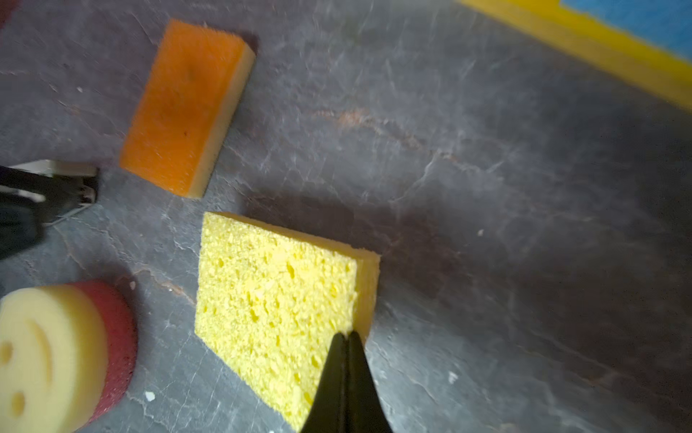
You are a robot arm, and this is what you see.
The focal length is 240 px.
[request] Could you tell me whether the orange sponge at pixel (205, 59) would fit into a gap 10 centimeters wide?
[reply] yes
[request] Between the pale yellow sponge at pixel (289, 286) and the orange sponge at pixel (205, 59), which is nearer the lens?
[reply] the pale yellow sponge
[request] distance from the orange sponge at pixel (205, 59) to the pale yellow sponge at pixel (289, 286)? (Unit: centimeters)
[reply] 17.0 centimeters
